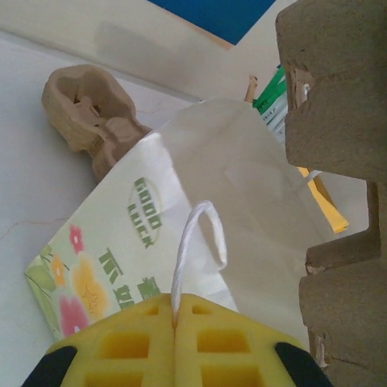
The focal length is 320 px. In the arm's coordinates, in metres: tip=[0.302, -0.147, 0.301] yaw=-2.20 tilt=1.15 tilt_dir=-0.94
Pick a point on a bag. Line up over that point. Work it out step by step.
Bag: pixel (154, 201)
Spot straight below the gripper: (1, 378)
Error right in the picture ≈ 0.019 m
Error up in the picture ≈ 0.071 m
Picture right, in the arm's axes = (cos(yaw), sin(yaw)) = (cos(-2.20), sin(-2.20)) = (-0.589, -0.808)
Picture up, in the arm's axes = (-sin(yaw), cos(yaw)) = (0.808, -0.589)
Move = error right * picture right + error up * picture up = 0.019 * (-0.589, -0.808) + 0.071 * (0.808, -0.589) = (0.046, -0.057) m
Target = tip + move = (0.302, -0.147) + (0.046, -0.057) = (0.348, -0.204) m
Length of the move = sqrt(0.046^2 + (-0.057)^2) = 0.073 m
Lined up to begin with (within 0.02 m)? 0.073 >= 0.02, so no
